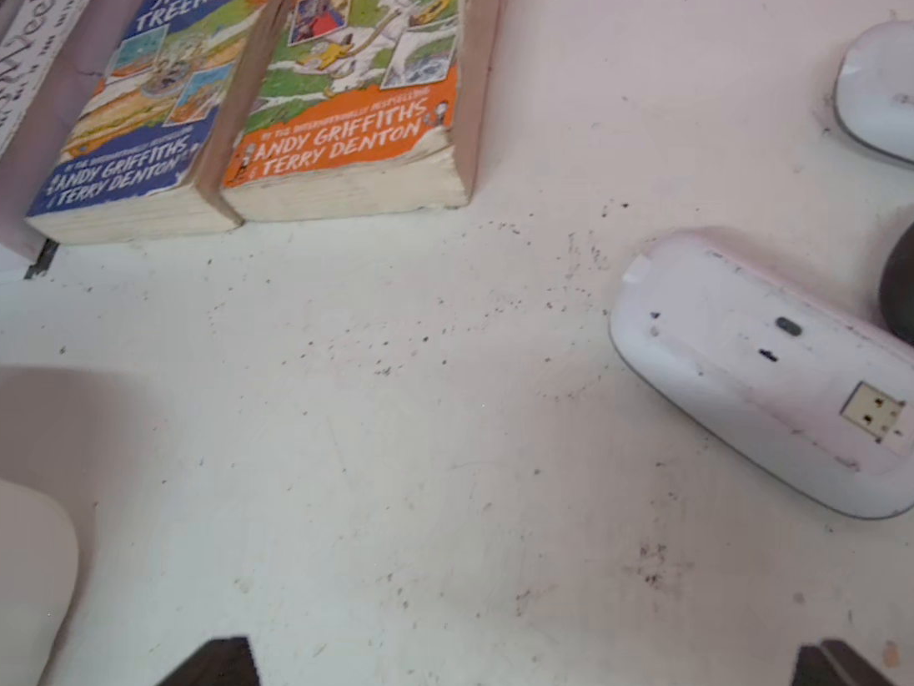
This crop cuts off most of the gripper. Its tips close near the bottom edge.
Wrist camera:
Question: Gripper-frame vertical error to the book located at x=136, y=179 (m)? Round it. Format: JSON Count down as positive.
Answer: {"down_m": -0.03}

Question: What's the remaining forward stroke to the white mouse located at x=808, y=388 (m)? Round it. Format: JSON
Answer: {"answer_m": 0.09}

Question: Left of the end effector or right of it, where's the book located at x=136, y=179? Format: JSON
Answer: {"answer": "left"}

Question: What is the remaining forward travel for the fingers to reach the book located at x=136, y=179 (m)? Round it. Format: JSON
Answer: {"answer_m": 0.23}

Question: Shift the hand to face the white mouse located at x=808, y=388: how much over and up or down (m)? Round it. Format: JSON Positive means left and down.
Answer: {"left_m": -0.08, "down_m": 0.00}

